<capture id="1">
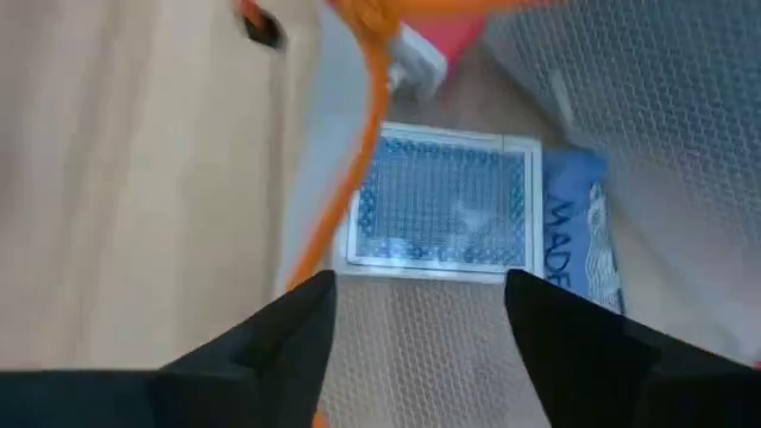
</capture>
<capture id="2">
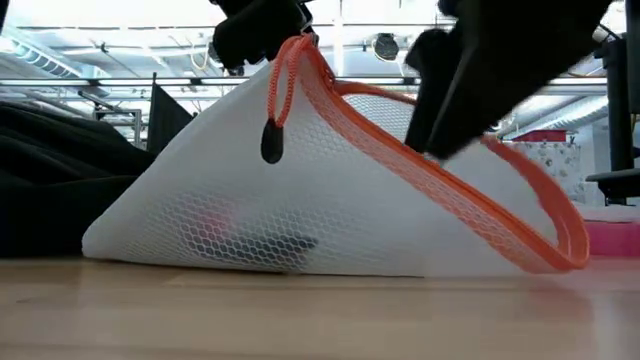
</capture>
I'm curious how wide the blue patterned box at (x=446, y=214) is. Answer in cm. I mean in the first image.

~9.3 cm

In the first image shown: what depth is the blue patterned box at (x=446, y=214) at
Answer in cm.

~18.4 cm

